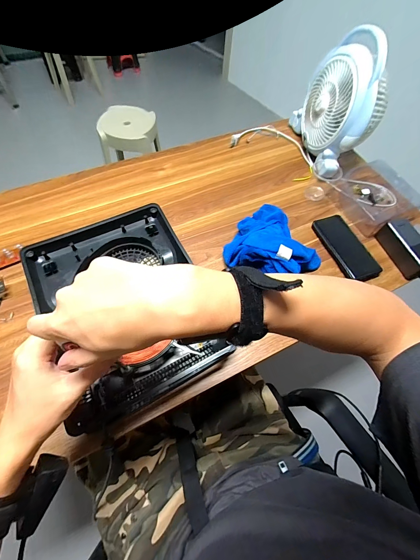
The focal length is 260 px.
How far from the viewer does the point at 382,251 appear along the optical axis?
0.606m

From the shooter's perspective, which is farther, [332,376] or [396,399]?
[332,376]

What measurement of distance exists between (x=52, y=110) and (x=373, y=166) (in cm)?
246.1

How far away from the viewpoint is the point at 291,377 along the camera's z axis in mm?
855

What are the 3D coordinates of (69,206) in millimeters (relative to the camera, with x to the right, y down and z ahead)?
(-329, -172, 611)

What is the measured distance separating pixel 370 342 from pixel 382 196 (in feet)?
2.001

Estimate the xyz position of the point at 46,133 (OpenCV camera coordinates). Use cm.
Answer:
(-134.5, -120.3, 214.7)

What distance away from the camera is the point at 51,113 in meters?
2.120

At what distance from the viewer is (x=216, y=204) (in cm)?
63.5

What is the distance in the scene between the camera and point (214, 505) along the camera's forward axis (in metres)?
0.455

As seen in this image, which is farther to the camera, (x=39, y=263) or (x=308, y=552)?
(x=39, y=263)

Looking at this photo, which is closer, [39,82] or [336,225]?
[336,225]

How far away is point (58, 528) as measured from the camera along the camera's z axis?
72.6 cm

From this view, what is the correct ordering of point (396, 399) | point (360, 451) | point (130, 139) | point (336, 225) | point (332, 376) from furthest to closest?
point (130, 139) → point (332, 376) → point (336, 225) → point (360, 451) → point (396, 399)

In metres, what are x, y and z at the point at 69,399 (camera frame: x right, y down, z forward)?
(-0.141, 0.120, 0.260)

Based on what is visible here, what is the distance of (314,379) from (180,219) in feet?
2.105

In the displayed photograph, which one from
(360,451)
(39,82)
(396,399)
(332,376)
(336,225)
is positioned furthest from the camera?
(39,82)

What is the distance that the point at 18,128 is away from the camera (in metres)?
2.073

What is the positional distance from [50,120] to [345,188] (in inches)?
96.91

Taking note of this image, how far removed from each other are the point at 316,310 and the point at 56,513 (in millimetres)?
955

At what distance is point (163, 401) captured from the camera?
1.388 ft

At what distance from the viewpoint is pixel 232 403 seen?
57.7 centimetres

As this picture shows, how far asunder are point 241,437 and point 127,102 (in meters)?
2.662
